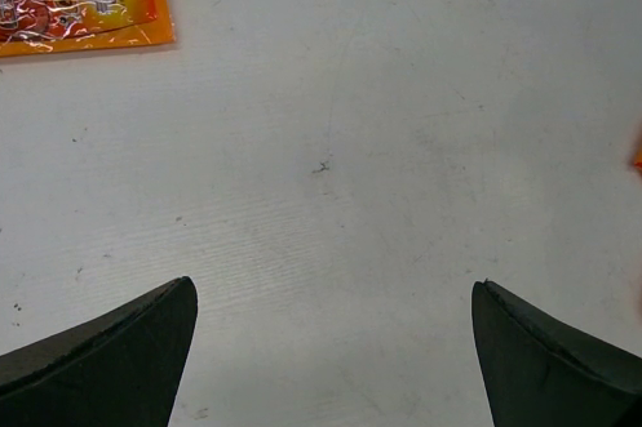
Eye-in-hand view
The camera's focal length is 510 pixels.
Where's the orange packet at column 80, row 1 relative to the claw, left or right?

left

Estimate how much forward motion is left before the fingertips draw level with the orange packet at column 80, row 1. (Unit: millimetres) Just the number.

247

